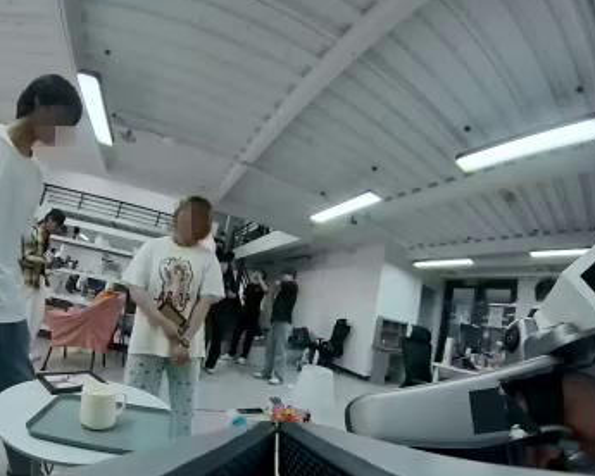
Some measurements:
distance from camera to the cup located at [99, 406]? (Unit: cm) About 39.8 cm.
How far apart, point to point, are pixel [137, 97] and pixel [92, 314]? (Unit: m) About 2.283 m.
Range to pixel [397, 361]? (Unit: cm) About 467.0 cm.
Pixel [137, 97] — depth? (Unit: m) About 2.411 m.
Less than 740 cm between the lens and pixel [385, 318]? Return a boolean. True
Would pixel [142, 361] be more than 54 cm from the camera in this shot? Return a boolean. True
